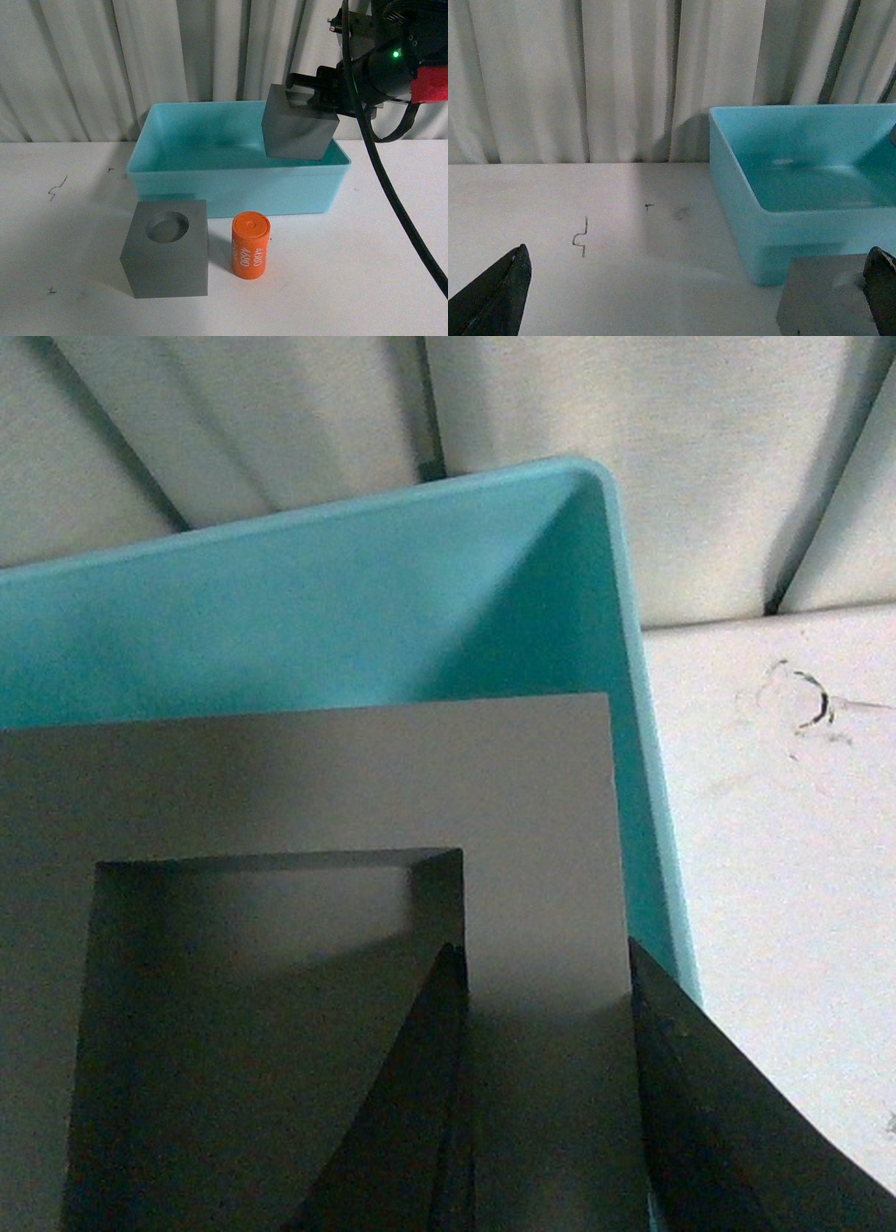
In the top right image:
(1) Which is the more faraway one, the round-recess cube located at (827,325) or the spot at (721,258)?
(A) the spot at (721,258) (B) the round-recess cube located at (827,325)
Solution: A
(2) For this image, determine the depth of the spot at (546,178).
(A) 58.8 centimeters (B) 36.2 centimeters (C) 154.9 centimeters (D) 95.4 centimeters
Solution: A
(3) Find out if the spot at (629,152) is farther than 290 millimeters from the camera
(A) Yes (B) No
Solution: A
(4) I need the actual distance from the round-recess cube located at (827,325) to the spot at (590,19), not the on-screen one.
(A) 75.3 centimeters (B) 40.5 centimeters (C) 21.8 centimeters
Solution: B
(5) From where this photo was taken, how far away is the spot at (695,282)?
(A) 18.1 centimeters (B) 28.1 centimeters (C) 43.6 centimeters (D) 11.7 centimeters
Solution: C
